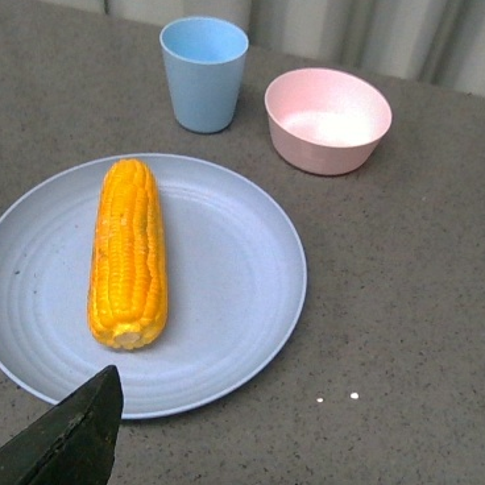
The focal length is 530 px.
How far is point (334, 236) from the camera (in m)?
0.44
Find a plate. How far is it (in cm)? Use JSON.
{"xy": [236, 255], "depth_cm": 40.7}
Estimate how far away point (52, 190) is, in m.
0.40
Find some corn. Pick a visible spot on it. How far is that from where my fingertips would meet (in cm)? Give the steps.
Where the fingertips would meet: pixel (326, 380), depth ~ 10.0 cm
Corn: pixel (128, 289), depth ~ 32.4 cm
Ahead = object depth - fingertip depth = 32.4 - 10.0 = 22.4 cm
Right of the fingertips ~ -10.5 cm
Down from the fingertips ~ -0.6 cm
Straight-line distance = sqrt(ahead**2 + right**2 + down**2) = sqrt(22.4**2 + (-10.5)**2 + (-0.6)**2) = 24.7 cm
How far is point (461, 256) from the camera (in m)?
0.45
